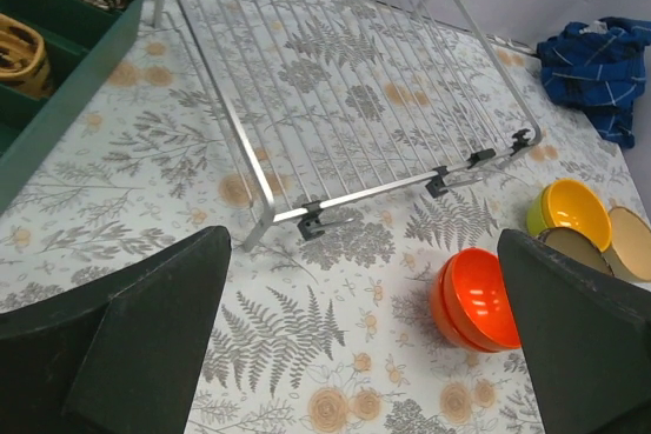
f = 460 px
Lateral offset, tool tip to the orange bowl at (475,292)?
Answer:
12.2 cm to the right
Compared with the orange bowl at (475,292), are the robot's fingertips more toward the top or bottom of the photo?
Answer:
top
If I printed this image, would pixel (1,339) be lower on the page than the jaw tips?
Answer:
yes
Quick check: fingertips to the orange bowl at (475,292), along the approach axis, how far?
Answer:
16.0 cm
